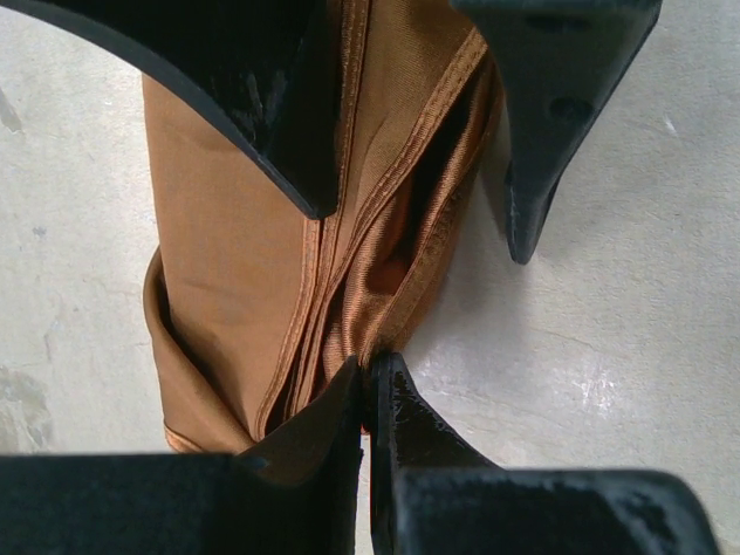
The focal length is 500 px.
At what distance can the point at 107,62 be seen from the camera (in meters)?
0.23

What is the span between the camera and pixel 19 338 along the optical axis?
31.4 cm

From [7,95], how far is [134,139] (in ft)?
0.29

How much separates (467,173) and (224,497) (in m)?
0.13

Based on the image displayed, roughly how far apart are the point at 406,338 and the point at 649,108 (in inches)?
4.00

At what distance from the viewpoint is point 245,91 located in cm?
13.2

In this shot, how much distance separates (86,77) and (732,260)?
10.82 inches

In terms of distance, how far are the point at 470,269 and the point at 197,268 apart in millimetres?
115

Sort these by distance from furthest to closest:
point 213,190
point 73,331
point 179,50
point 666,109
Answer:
point 73,331
point 213,190
point 666,109
point 179,50

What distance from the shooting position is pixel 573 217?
16.0 centimetres

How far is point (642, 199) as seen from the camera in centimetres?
15.0

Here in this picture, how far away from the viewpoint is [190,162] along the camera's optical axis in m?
0.21

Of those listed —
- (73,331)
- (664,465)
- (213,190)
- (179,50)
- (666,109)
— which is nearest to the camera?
(179,50)

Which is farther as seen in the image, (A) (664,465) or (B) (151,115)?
(B) (151,115)

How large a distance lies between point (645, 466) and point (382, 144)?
5.54 inches

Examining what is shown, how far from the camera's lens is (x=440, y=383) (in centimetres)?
19.5

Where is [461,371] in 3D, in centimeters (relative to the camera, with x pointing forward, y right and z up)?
(19.0, 3.5, -3.6)

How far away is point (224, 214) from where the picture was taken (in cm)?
20.7

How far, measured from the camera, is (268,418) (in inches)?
7.74

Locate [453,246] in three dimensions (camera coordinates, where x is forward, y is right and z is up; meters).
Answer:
(0.170, 0.029, 0.011)

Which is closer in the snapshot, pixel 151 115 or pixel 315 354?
pixel 315 354

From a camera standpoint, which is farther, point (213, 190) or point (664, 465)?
point (213, 190)

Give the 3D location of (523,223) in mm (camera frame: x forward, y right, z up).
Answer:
(131, 41, 14)
